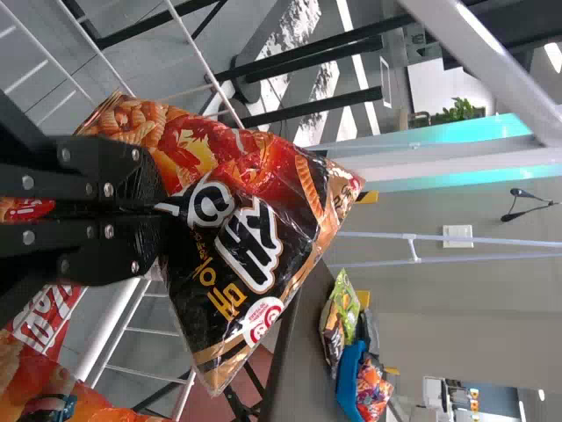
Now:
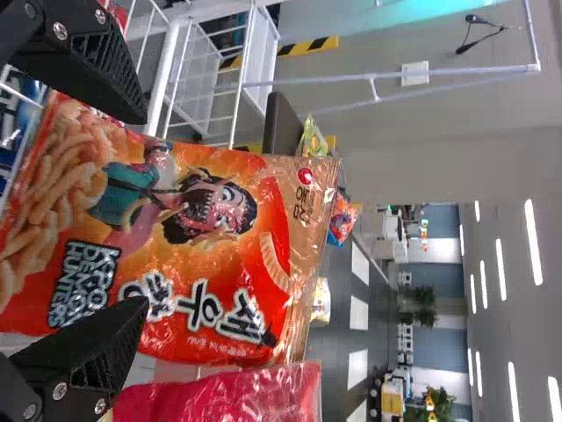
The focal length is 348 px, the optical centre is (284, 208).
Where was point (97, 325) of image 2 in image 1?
on the gripper
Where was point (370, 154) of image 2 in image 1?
[408, 317]
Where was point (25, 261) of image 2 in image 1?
out of view
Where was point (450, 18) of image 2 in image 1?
[490, 186]
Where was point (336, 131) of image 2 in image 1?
[372, 285]
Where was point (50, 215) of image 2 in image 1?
out of view
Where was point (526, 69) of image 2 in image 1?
out of view
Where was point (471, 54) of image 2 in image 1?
[518, 223]
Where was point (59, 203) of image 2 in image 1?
out of view
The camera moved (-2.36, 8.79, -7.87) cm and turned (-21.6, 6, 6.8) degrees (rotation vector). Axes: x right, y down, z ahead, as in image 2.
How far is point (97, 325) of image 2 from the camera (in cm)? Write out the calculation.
Match in image 1: it moves with the camera, so can't triangulate
Depth by eye: about 13.0 cm
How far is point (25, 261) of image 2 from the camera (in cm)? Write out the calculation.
Match in image 1: out of view, so can't triangulate
Depth by eye: about 20.3 cm
